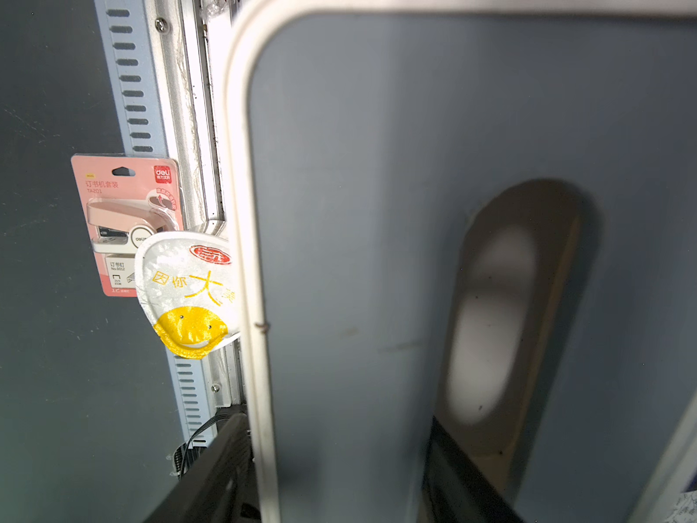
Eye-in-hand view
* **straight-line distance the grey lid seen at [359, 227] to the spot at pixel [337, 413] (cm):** 4.6
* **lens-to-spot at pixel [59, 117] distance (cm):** 24.7
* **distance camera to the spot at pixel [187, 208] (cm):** 27.9
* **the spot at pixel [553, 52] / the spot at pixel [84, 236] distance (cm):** 38.3
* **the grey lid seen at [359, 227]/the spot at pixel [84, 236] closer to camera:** grey lid seen at [359, 227]
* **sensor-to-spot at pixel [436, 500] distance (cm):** 6.8
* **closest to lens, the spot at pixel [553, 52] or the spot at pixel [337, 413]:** spot at pixel [553, 52]
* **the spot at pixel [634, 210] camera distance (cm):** 6.6
